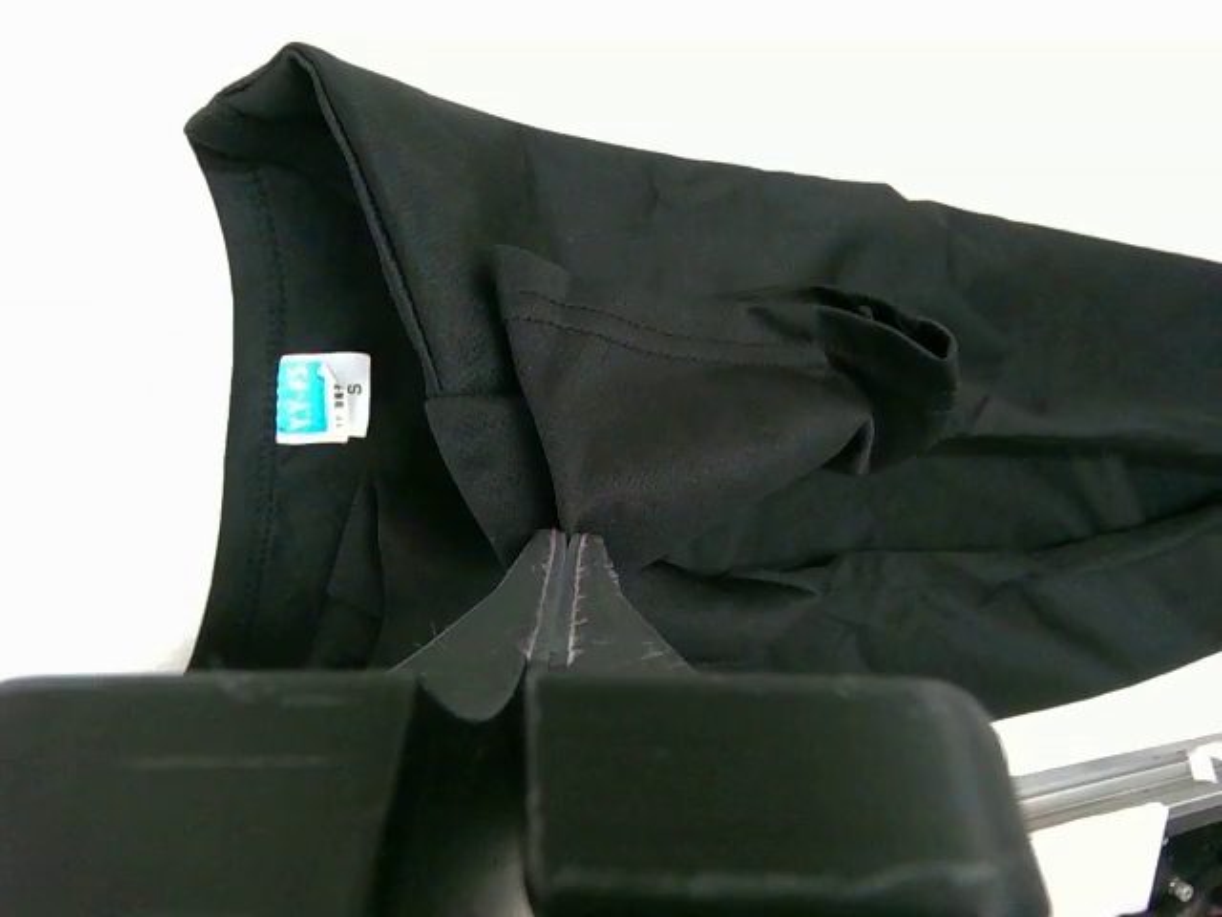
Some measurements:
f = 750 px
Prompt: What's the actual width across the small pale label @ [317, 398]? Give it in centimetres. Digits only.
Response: 2.4

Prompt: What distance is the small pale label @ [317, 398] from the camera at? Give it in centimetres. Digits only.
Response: 20.8

